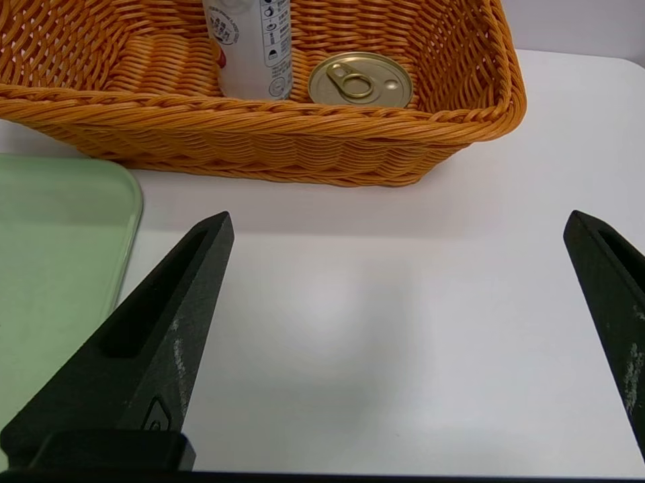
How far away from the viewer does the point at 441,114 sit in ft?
0.701

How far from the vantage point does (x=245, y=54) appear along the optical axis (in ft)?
0.880

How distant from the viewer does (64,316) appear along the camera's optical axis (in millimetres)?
249

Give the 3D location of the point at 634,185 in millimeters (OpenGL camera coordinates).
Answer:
(241, 44, -318)

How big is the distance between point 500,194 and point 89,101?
25.9cm

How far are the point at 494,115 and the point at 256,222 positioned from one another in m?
0.159

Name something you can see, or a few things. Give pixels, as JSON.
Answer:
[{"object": "orange basket", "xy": [262, 135]}]

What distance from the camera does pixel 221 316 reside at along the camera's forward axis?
0.254 meters

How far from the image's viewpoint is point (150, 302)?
9.1cm

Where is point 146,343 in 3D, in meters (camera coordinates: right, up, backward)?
(-0.031, -0.018, -0.081)

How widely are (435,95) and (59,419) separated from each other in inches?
11.88

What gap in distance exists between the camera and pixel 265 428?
0.722 ft

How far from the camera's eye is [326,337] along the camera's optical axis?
0.248 metres

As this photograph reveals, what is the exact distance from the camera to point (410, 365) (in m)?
0.240

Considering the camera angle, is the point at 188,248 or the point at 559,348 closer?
the point at 188,248

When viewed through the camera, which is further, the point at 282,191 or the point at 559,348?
the point at 282,191

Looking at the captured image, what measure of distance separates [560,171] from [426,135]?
0.574 feet
